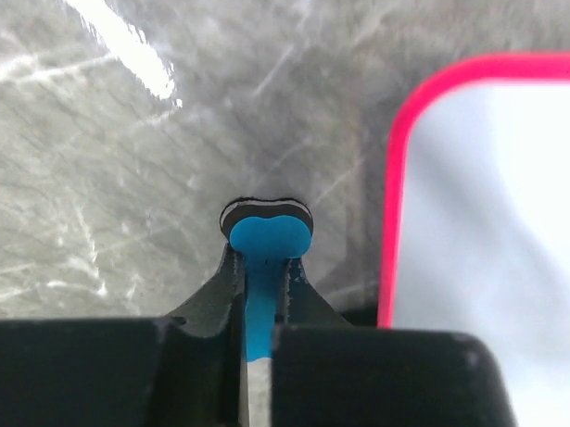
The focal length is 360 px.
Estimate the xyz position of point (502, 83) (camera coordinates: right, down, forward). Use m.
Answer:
(0.052, -0.031, 0.086)

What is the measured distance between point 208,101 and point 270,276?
0.212 feet

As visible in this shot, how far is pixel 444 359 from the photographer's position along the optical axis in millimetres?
37

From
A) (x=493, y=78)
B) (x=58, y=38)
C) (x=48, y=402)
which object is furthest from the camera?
(x=58, y=38)

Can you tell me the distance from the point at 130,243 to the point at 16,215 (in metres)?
0.042

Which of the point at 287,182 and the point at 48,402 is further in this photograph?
the point at 287,182

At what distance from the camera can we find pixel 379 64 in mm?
121

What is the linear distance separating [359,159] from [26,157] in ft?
0.391

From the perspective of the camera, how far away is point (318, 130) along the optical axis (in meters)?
0.131

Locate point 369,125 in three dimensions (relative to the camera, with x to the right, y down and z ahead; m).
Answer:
(0.031, -0.032, 0.132)

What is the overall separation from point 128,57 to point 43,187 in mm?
59

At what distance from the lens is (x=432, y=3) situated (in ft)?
0.370

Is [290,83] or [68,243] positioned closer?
[290,83]

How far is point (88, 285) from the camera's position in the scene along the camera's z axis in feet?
0.514

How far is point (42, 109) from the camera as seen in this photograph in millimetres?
117

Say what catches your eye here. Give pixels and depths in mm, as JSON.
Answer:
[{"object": "blue eraser", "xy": [266, 236], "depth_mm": 128}]

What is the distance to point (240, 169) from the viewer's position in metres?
0.136

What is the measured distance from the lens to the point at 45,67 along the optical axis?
0.364 feet
